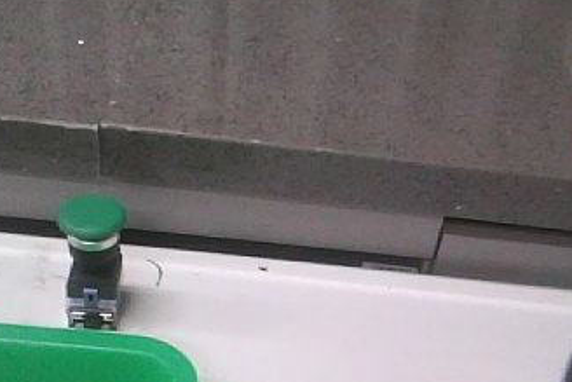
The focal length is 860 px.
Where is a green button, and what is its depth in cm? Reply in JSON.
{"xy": [91, 218], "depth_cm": 48.0}
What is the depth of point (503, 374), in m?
0.518
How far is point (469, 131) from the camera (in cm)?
56.4
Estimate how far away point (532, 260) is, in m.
0.583
